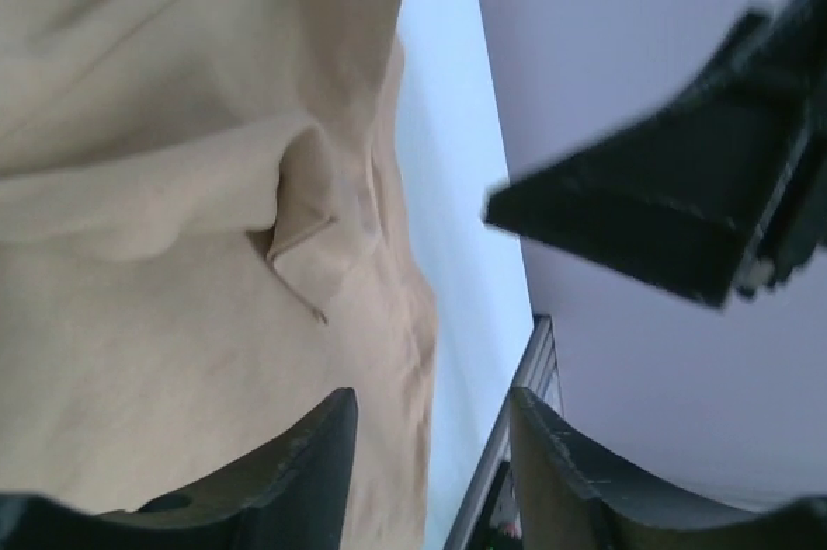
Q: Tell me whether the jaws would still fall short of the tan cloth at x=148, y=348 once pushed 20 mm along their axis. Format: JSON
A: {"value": true}
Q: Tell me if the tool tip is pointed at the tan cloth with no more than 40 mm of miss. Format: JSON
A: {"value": false}
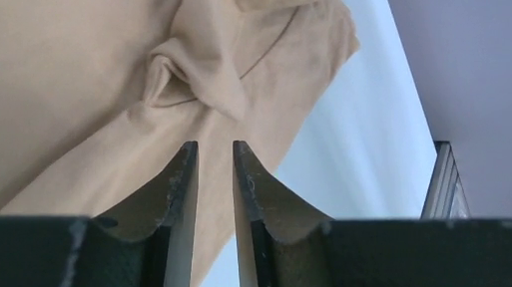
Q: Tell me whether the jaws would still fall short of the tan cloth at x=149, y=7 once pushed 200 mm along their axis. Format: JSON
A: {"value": false}
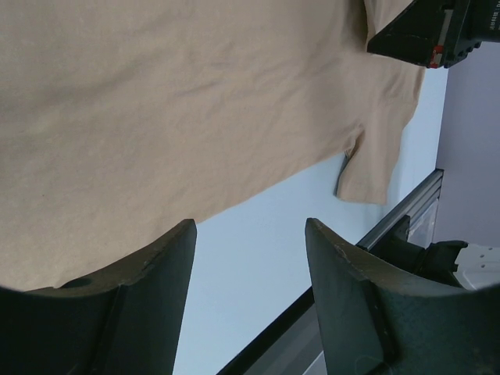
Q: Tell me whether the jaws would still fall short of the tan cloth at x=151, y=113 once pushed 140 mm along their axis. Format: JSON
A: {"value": false}
